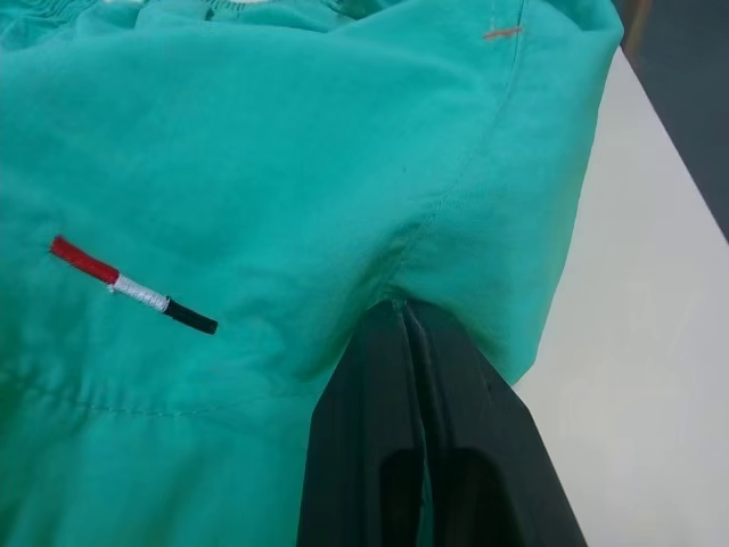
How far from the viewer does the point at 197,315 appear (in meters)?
0.100

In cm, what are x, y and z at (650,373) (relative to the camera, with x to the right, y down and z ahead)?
(7.0, 2.4, 10.9)

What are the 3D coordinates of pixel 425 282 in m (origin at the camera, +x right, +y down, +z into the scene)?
(0.013, 0.001, 0.093)

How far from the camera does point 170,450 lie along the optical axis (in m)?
0.088

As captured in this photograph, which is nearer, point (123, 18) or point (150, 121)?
point (150, 121)

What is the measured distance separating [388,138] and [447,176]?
0.022 m

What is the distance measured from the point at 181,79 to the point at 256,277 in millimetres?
56

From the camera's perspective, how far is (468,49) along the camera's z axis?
0.124 meters

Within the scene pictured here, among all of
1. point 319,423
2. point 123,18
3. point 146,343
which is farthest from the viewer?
point 123,18

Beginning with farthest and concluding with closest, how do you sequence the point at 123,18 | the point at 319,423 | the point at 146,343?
the point at 123,18, the point at 146,343, the point at 319,423

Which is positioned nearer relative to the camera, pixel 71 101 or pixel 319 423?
pixel 319 423

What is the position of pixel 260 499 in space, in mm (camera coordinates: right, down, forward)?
(-19, 41, 83)

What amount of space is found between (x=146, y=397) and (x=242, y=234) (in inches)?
1.63

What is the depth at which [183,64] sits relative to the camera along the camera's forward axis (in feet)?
0.375

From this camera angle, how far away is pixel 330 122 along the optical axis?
0.116 m

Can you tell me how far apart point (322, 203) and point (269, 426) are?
5.1 cm

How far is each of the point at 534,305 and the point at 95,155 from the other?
4.19 inches

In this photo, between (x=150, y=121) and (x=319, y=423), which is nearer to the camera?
(x=319, y=423)

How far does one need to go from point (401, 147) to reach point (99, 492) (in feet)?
0.316

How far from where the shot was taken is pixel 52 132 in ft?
0.340

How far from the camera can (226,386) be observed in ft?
0.309

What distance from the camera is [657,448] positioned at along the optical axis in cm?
10.2

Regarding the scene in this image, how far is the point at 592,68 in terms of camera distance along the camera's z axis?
12.0 centimetres
